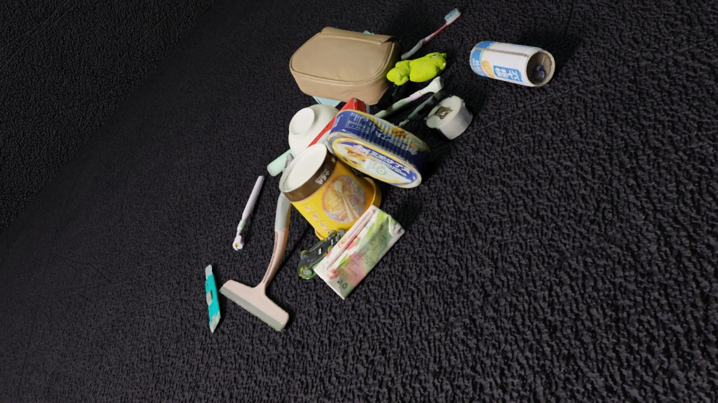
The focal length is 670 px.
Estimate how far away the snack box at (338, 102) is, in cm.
134.4
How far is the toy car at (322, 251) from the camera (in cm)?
94.2
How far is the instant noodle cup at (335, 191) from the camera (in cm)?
98.3
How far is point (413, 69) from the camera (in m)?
1.12
